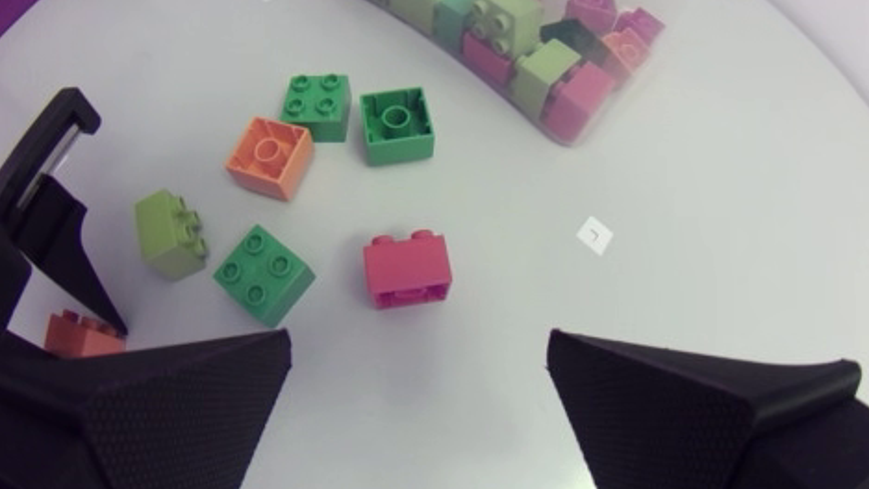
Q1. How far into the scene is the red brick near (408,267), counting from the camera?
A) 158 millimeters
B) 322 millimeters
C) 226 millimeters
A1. A) 158 millimeters

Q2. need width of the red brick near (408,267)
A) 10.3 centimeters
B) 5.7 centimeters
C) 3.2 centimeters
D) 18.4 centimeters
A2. C) 3.2 centimeters

